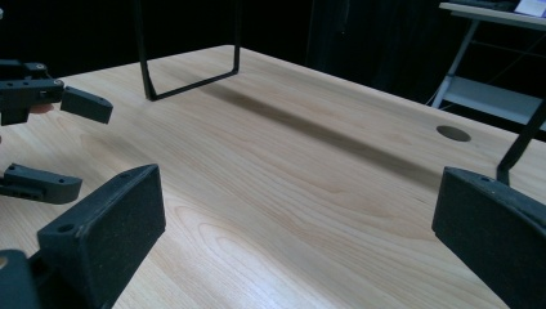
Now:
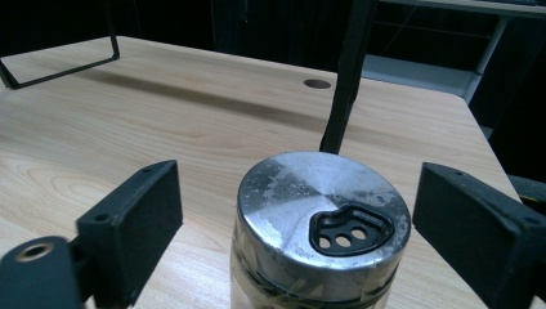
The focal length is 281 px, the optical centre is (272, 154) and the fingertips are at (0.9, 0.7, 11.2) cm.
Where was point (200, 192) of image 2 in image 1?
[356, 279]
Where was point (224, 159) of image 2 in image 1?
[373, 231]
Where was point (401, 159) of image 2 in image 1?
out of view
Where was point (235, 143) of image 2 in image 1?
[380, 210]
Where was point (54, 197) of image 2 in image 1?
[204, 252]
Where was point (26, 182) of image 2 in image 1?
[175, 223]
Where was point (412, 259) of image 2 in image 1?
out of view
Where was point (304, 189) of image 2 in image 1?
out of view
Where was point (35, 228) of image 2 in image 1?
[192, 293]
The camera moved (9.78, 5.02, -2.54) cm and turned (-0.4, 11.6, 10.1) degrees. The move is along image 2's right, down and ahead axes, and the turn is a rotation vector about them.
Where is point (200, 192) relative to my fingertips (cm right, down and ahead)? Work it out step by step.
Same point in image 1: (356, 279)
Lens distortion: small
Without the rotation = (356, 279) rotated by (0.4, -11.6, -10.1) degrees = (316, 260)
Disparity in x = 316 - 200 = 116 px
Pixels from centre = 316 - 272 = 44 px
Depth = (focal length * move right - pixels from centre * move ahead) / disparity = (281 * 9.78 - 44 * (-2.54)) / 116 = (2748.18 - (-111.76)) / 116 = 2859.94 / 116 = 24.7 cm
Right of the camera = (x - centre x) * depth / focal length = (200 - 272) * 24.7 / 281 = -6.3 cm
Down from the camera = (y - centre y) * depth / focal length = (192 - 154) * 24.7 / 281 = 3.3 cm
Offset = (right, down, depth) - fingertips = (-6.3, 3.3, 24.7) - (0.9, 0.7, 11.2) = (-7.2, 2.6, 13.5) cm
Between the fingers? no
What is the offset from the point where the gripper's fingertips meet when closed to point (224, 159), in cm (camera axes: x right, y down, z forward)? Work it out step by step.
Same point in image 1: (373, 231)
Lens distortion: small
Without the rotation = (373, 231) rotated by (0.4, -11.6, -10.1) degrees = (323, 212)
Disparity in x = 323 - 224 = 99 px
Pixels from centre = 323 - 272 = 51 px
Depth = (focal length * move right - pixels from centre * move ahead) / disparity = (281 * 9.78 - 51 * (-2.54)) / 99 = (2748.18 - (-129.54)) / 99 = 2877.72 / 99 = 29.1 cm
Right of the camera = (x - centre x) * depth / focal length = (224 - 272) * 29.1 / 281 = -5.0 cm
Down from the camera = (y - centre y) * depth / focal length = (159 - 154) * 29.1 / 281 = 0.5 cm
Offset = (right, down, depth) - fingertips = (-5.0, 0.5, 29.1) - (0.9, 0.7, 11.2) = (-5.9, -0.2, 17.9) cm
Between the fingers? no
